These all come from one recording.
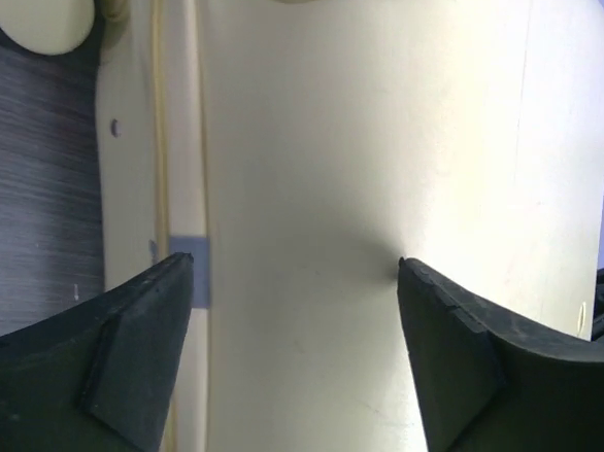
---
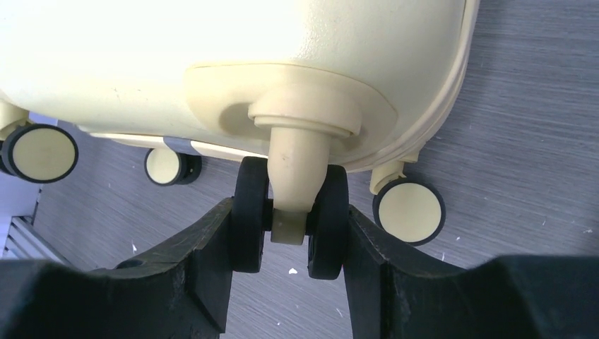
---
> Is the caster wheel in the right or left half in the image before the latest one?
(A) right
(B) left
(B) left
